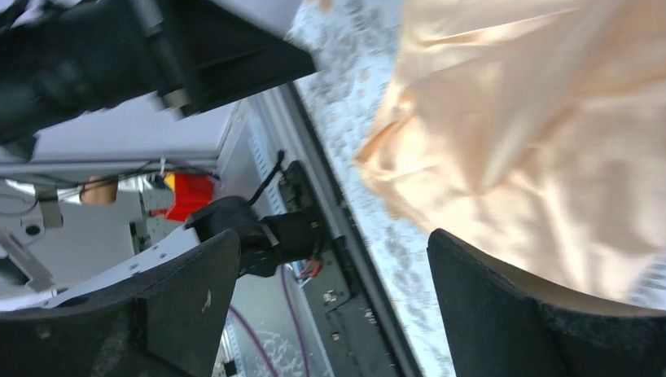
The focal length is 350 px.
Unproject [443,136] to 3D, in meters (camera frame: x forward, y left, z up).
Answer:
(0.301, -0.094, 0.045)

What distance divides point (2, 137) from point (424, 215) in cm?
30.6

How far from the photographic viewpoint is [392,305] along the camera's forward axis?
370 mm

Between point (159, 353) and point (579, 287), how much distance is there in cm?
24.9

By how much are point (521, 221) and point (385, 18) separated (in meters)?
0.228

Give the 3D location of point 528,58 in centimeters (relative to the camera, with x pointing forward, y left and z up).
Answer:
(24.0, -13.5, 9.0)

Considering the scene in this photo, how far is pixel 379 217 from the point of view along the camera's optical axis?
14.65 inches

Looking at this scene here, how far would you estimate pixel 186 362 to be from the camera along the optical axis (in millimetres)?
95

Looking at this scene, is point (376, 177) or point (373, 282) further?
point (373, 282)

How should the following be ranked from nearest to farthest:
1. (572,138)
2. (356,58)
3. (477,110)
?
(572,138) < (477,110) < (356,58)

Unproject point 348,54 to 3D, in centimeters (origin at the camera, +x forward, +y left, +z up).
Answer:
(39.1, -1.8, 14.8)

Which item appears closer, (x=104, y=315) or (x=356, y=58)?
(x=104, y=315)

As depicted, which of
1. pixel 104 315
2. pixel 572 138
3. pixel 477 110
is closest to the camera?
pixel 104 315

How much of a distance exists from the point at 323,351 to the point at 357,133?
0.297m

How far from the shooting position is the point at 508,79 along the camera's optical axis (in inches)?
9.95

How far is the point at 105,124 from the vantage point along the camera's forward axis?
57.7 cm

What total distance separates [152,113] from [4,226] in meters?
0.396

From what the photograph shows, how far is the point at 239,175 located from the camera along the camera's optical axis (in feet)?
2.169

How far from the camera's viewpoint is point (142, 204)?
221.0 cm

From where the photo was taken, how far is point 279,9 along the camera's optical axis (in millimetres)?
502

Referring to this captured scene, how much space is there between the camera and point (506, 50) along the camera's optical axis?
9.91 inches

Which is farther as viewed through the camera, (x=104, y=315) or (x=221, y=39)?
(x=221, y=39)

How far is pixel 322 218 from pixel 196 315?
351 millimetres
